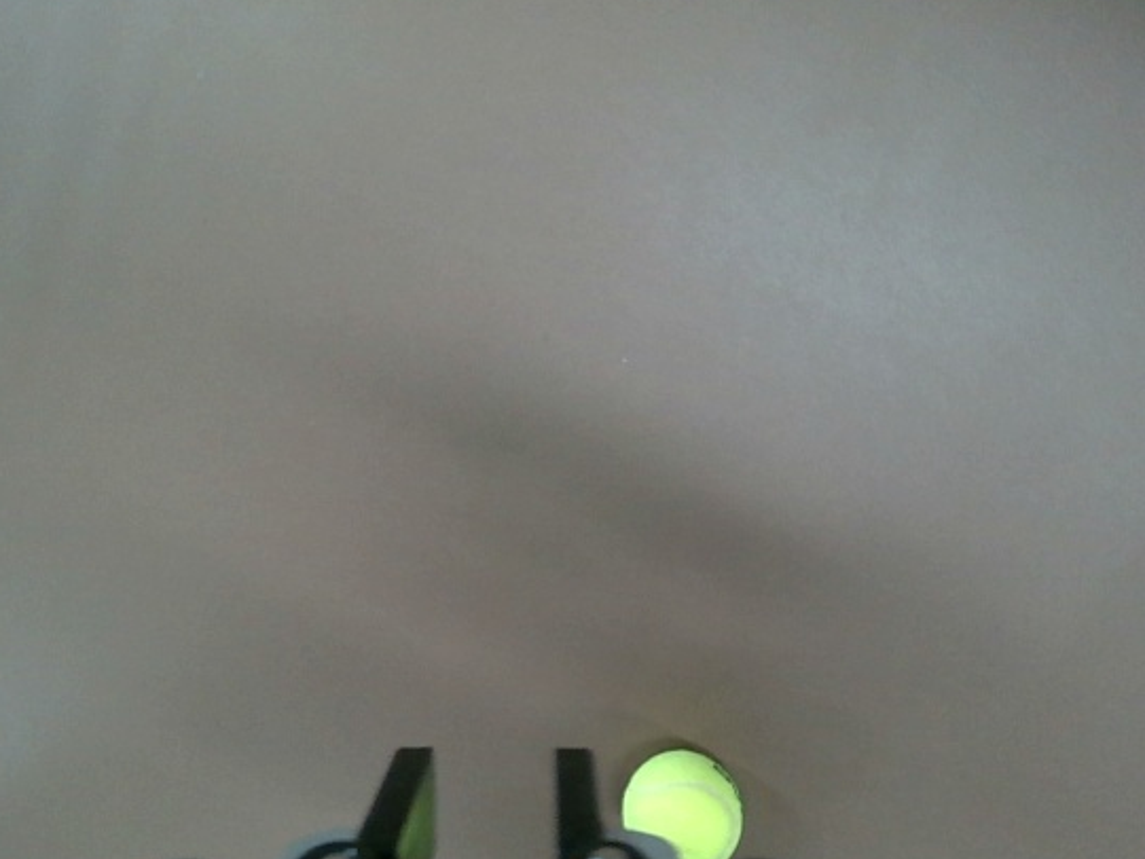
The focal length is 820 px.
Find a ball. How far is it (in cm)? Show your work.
Pixel: (682, 809)
Edges: (637, 769), (738, 846)
Apparent span = √((738 - 637)² + (846 - 769)²) = 127 px
Real span ≈ 6.6 cm
Distance from the camera = focal length · real span / apparent span = 820 · 6.6 / 127 = 42.6 cm
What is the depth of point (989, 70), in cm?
38.1
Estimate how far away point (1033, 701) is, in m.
0.42
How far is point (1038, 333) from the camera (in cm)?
39.5
